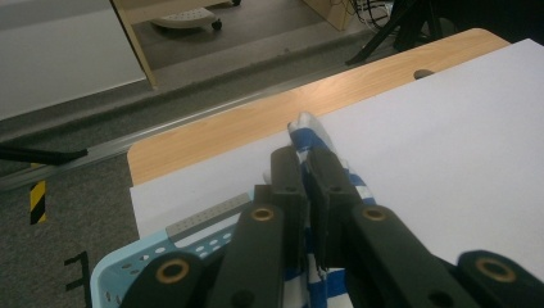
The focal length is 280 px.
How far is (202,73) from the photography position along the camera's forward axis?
1.45m

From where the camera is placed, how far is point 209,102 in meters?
1.34

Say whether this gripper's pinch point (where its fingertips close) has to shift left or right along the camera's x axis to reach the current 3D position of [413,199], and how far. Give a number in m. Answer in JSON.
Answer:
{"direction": "right", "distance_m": 0.171}

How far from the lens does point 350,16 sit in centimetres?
162.6

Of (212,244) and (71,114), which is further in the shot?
(71,114)

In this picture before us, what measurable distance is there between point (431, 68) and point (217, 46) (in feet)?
4.26

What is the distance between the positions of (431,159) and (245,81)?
116.4 centimetres

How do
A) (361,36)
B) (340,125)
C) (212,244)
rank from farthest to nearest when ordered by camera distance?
(361,36) → (340,125) → (212,244)

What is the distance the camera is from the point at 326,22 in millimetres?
1738

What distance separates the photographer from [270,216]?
0.236 feet

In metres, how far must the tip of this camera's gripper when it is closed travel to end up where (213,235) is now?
0.20

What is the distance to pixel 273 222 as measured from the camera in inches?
2.71

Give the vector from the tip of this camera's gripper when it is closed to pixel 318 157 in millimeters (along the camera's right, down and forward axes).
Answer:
(7, -6, -11)

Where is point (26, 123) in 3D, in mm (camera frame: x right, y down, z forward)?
(-1071, -132, 1201)

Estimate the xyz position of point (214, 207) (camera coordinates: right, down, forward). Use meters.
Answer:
(-0.053, 0.049, 0.258)

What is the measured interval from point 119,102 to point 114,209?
22.28 inches

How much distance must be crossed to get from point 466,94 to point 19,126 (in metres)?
1.60

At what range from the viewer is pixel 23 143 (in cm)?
118.8

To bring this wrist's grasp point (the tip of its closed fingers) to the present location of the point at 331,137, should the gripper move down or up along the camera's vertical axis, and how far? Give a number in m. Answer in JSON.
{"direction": "up", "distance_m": 0.032}

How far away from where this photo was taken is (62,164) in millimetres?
1111

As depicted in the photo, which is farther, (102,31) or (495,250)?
(102,31)

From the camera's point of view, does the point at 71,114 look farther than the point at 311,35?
No

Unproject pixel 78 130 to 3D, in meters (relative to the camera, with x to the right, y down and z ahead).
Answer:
(-0.862, -0.106, 1.231)

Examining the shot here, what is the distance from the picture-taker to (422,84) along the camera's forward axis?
48.8 centimetres

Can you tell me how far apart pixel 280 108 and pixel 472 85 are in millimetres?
342

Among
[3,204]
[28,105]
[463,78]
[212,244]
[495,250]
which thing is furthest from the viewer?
[28,105]

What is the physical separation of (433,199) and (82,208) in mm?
1116
